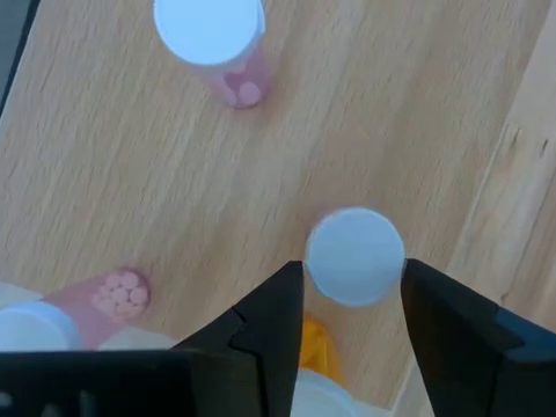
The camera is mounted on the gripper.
i need the depth for the spot at <491, 127>
No need to be exact. Reply in plain English.
About 15 cm.
is the cap at <356, 255> closer than 20 cm to the camera
(yes/no)
yes
How far is the cap at <356, 255> located from the spot at <482, 204>? No need to be exact. Reply in plain English.
roughly 25 cm
What's the camera depth reading for the spot at <482, 204>? No need to be exact. Reply in plain English.
Somewhere near 30 cm.
Estimate the camera's range to the spot at <42, 122>. No need to be exact. Reply in plain English.
It's about 16 cm away.
The spot at <528, 266> — depth? No need to be exact. Reply in plain English.
I'd estimate 30 cm.
